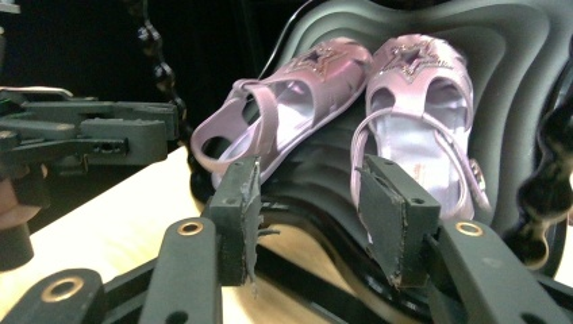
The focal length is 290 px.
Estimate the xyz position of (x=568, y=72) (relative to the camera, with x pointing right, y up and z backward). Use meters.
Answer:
(0.187, 0.059, -0.194)

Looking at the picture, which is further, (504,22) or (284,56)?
(284,56)

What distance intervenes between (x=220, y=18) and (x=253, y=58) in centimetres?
22.8

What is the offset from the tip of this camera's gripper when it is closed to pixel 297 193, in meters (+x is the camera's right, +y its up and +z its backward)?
(0.001, -0.018, -0.115)

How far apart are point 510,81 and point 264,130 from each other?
0.586 ft

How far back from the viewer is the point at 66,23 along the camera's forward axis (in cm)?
79.8

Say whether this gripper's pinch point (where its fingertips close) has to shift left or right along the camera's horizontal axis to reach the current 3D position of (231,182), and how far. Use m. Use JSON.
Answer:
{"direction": "left", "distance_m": 0.024}

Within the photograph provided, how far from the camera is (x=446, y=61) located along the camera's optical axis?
192mm

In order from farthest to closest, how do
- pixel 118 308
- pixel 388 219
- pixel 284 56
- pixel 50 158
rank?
pixel 284 56 → pixel 50 158 → pixel 388 219 → pixel 118 308

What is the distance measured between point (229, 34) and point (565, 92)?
133.0 cm

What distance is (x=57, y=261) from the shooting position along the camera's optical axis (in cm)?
36.4

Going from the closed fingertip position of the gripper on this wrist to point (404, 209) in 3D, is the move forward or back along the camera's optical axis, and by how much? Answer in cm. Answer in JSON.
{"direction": "back", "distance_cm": 3.9}

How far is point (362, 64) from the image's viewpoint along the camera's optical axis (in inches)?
9.75

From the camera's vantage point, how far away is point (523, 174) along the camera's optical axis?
0.573 ft

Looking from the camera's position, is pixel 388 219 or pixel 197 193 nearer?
pixel 388 219

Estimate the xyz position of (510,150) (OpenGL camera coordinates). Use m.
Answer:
(0.142, 0.007, -0.185)

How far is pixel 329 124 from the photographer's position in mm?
259

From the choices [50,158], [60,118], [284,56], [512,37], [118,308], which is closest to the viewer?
[118,308]

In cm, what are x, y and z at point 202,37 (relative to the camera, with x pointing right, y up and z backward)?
(-35.5, 52.9, -124.3)

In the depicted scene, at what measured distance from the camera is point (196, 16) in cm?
119.6

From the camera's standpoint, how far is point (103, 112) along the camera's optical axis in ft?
0.62

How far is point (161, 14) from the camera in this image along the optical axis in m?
1.10

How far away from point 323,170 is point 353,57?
100 millimetres

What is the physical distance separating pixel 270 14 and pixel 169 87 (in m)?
1.18

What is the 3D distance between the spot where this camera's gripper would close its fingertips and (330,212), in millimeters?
103

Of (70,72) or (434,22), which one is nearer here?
(434,22)

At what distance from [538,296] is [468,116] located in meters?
0.17
